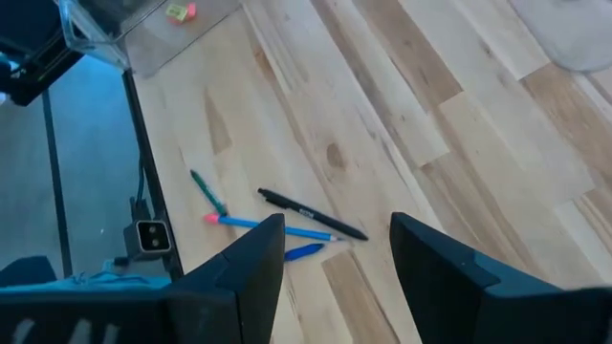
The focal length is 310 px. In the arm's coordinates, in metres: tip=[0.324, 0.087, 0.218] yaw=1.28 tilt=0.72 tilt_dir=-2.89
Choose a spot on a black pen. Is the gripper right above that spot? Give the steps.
Black pen: at (274, 199)
Where the gripper would land: (417, 242)
Offset right in the image ≈ -0.158 m
Offset up in the image ≈ 0.052 m
Image right, in the arm's axes = (cos(yaw), sin(yaw)) = (cos(1.28), sin(1.28)) = (0.287, 0.958)
Image up, in the arm's axes = (-sin(yaw), cos(yaw)) = (-0.958, 0.287)
Move = offset right · image right + offset up · image up = -0.158 · (0.287, 0.958) + 0.052 · (-0.958, 0.287) = (-0.095, -0.136) m
Goal = tip + move = (0.324, 0.087) + (-0.095, -0.136) = (0.229, -0.049) m
Distance to move = √((-0.095)² + (-0.136)²) = 0.166 m
Lined up (within 0.02 m)? 0.166 ≥ 0.02, so no
